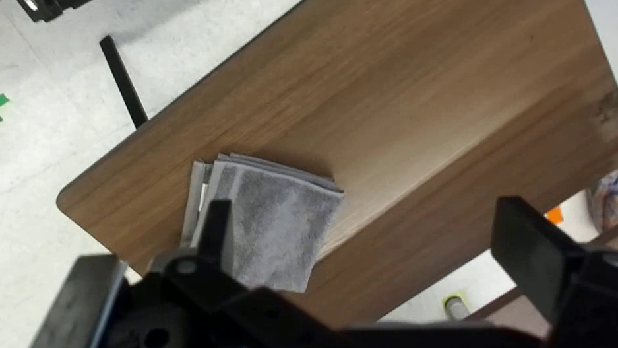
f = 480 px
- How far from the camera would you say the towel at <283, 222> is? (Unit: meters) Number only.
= 0.602
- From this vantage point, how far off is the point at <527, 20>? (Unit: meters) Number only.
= 0.566
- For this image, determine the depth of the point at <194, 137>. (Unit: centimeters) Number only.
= 55.7
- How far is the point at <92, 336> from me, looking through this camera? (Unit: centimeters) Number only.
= 8.8
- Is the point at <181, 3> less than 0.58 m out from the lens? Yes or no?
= no
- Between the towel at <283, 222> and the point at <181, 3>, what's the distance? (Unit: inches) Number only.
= 31.7
